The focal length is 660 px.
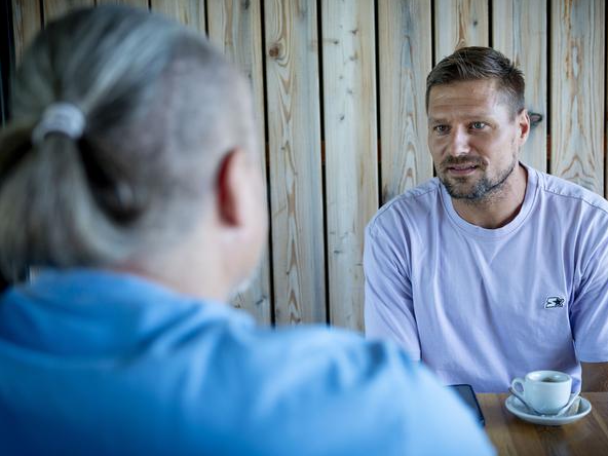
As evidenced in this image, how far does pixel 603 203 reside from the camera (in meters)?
1.83

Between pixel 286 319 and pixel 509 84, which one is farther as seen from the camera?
pixel 286 319

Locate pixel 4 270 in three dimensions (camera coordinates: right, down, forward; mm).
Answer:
(-329, 47, 717)

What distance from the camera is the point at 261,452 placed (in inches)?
19.1

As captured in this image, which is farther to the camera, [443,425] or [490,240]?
[490,240]

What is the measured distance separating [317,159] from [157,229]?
1.77 m

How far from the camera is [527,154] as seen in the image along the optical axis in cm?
230

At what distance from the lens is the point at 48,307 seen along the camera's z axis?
550 millimetres

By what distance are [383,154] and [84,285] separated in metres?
1.85

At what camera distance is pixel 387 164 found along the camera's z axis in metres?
2.33

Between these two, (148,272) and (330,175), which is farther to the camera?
(330,175)

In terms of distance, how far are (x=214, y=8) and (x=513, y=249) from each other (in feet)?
4.32

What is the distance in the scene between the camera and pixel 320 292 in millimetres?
2396

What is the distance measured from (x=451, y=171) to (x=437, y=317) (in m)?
0.42

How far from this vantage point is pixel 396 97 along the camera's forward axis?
230 centimetres

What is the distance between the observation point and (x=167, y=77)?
1.93 ft

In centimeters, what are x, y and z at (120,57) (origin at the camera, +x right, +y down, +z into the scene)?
(-16, -15, 58)

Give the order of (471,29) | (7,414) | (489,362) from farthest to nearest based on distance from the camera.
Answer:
1. (471,29)
2. (489,362)
3. (7,414)

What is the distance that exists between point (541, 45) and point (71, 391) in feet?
7.10

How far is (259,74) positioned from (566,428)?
158 centimetres

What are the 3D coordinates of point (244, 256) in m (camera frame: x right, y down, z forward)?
(-0.06, 0.03, 0.69)

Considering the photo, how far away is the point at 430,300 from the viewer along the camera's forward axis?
1.81 metres

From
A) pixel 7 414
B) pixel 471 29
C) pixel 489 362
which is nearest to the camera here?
pixel 7 414
